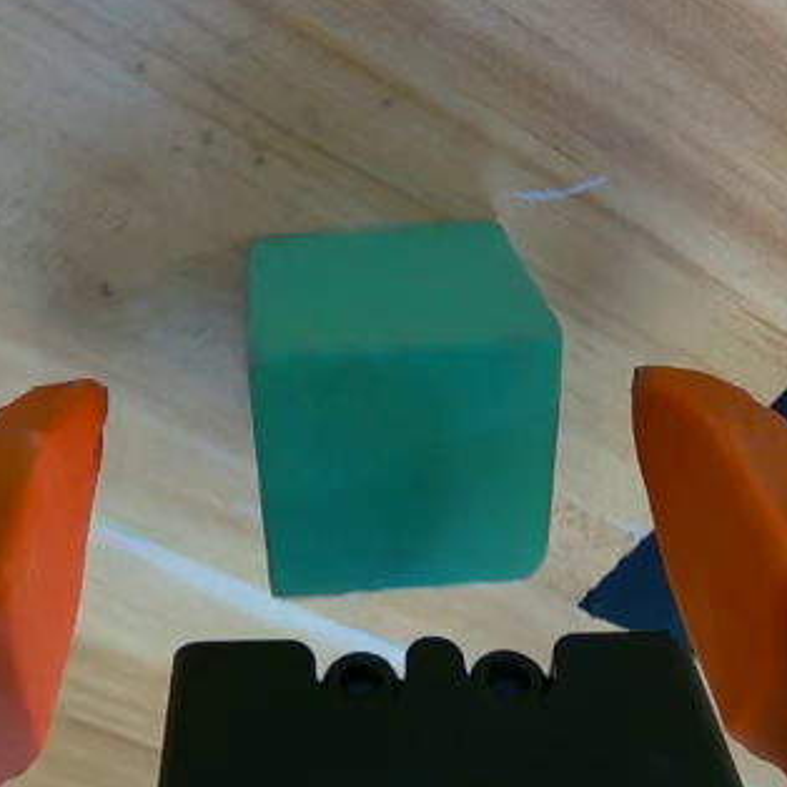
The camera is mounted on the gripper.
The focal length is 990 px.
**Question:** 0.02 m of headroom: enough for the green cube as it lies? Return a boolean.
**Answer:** False

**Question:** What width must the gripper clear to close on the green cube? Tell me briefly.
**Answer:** About 0.039 m.

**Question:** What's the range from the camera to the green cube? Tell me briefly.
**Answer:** 0.126 m from the camera.

